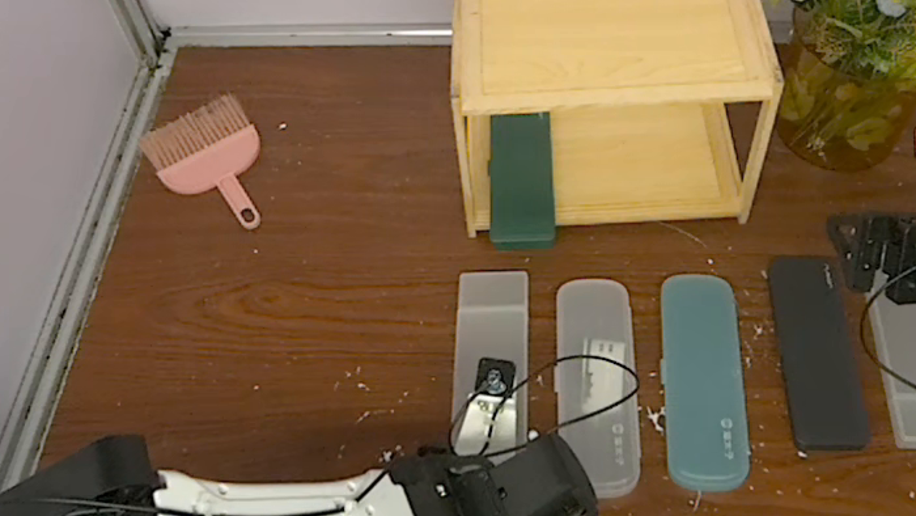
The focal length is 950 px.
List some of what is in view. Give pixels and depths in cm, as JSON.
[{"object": "black pencil case", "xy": [827, 380], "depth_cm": 92.5}, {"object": "teal pencil case", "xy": [709, 438], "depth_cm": 88.0}]
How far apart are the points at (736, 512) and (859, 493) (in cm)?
11.7
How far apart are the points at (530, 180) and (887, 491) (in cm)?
46.0
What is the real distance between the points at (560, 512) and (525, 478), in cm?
3.5
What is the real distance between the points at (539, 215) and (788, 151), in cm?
31.7
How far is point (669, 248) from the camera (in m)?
1.031
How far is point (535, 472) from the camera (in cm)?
66.6
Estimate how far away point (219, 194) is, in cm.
107.8
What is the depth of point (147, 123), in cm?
118.0
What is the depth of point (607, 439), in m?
0.878
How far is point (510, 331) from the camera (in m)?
0.945
